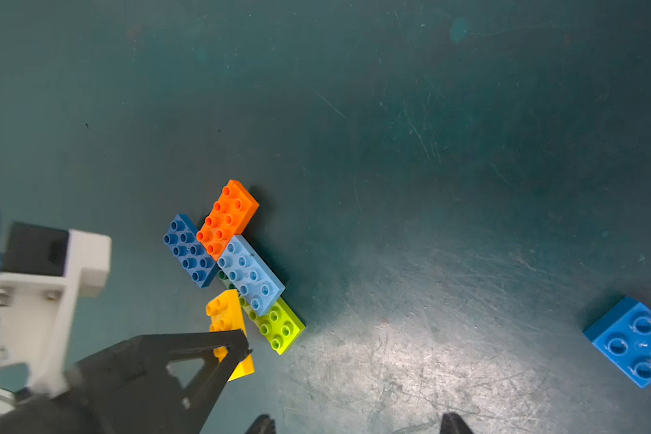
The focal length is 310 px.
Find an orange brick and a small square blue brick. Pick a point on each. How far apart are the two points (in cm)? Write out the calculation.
Orange brick: at (233, 211), depth: about 27.6 cm
Small square blue brick: at (637, 340), depth: about 17.0 cm
Gap in the image plane: about 27.1 cm
Depth gap = 27.6 - 17.0 = 10.6 cm
Total distance = sqrt(gap in the image plane^2 + depth gap^2) = sqrt(27.1^2 + 10.6^2) = 29.1 cm
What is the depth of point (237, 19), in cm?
29.0
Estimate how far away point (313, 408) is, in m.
0.276
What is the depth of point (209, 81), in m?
0.306
